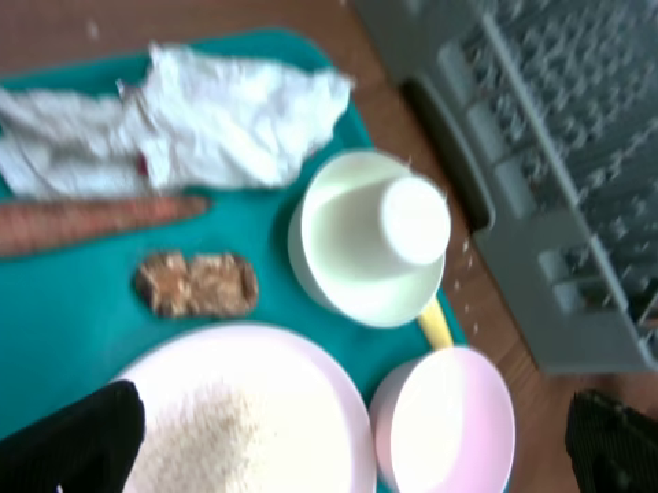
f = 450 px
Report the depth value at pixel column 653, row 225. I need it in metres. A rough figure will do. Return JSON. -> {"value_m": 0.53}
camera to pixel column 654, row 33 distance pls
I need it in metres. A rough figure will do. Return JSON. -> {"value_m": 0.61}
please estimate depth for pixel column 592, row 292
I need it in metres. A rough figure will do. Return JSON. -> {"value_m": 0.36}
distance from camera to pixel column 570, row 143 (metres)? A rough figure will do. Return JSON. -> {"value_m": 0.50}
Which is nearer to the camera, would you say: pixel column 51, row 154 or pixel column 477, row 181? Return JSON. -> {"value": "pixel column 51, row 154"}
